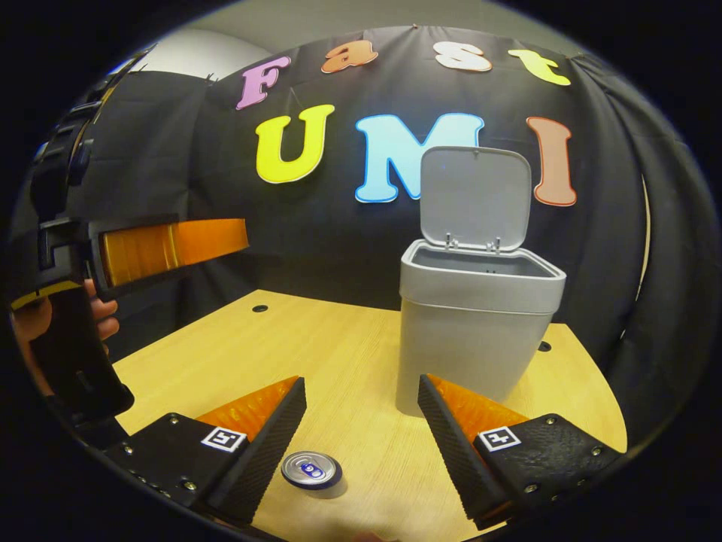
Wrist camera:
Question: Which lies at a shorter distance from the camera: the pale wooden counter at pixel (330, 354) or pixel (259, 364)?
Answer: Pixel (259, 364)

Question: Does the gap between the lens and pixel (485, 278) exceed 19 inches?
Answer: No

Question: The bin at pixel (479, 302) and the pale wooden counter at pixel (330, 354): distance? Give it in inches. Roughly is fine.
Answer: Roughly 14 inches

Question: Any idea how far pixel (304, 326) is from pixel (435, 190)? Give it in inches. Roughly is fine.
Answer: Roughly 19 inches

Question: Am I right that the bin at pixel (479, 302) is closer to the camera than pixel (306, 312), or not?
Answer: Yes

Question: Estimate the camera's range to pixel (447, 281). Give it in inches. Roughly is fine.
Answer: Roughly 9 inches

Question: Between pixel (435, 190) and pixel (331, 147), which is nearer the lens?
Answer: Pixel (435, 190)

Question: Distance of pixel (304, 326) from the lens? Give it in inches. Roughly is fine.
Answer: Roughly 24 inches

